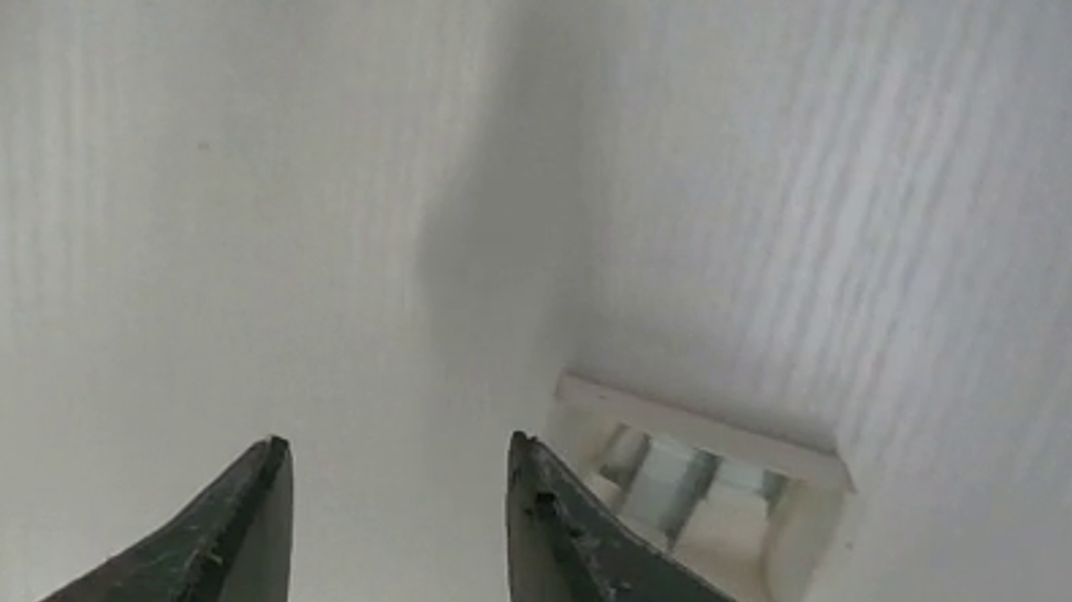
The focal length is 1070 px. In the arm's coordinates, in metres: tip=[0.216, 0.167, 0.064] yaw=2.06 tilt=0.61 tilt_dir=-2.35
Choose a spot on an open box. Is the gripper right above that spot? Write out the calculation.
Open box: pixel (704, 486)
Spot straight below the gripper: (459, 345)
Offset right in the image ≈ 0.046 m
Offset up in the image ≈ -0.024 m
Image right, in the arm's axes = (cos(yaw), sin(yaw)) = (cos(2.06), sin(2.06)) = (-0.470, 0.883)
Image up, in the arm's axes = (-sin(yaw), cos(yaw)) = (-0.883, -0.470)
Move = offset right * image right + offset up * image up = 0.046 * (-0.470, 0.883) + (-0.024) * (-0.883, -0.470) = (0.000, 0.052) m
Goal = tip + move = (0.216, 0.167) + (0.000, 0.052) = (0.216, 0.219) m
Distance to move = sqrt(0.000^2 + 0.052^2) = 0.052 m
Lined up (within 0.02 m)? 0.052 >= 0.02, so no
